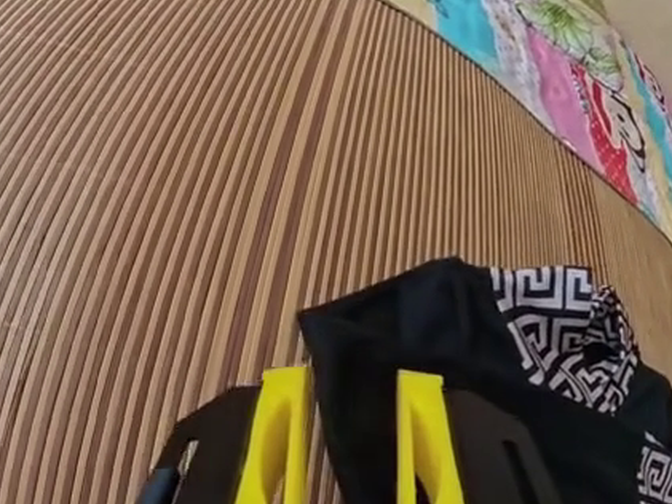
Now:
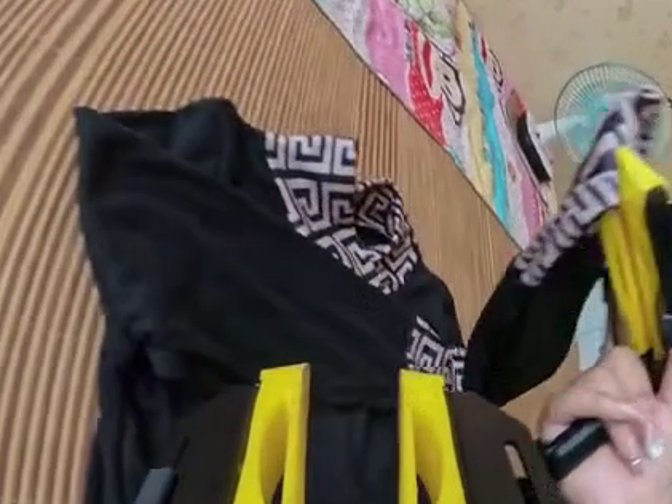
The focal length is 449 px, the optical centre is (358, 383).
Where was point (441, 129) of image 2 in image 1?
[630, 184]
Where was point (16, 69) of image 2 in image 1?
[222, 269]
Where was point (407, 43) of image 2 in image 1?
[579, 92]
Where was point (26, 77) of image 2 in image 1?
[235, 277]
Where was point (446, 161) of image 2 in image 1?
[641, 221]
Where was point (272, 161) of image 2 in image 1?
[502, 305]
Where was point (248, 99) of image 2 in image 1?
[463, 230]
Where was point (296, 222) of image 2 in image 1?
[532, 368]
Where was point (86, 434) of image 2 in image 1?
out of view
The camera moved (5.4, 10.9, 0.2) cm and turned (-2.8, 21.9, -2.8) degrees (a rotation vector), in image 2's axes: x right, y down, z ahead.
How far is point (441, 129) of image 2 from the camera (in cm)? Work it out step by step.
In image 1: (630, 184)
Lens distortion: too large to triangulate
Depth by eye ~ 73.0 cm
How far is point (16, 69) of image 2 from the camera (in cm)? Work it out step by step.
In image 1: (222, 269)
Lens distortion: too large to triangulate
Depth by eye ~ 17.7 cm
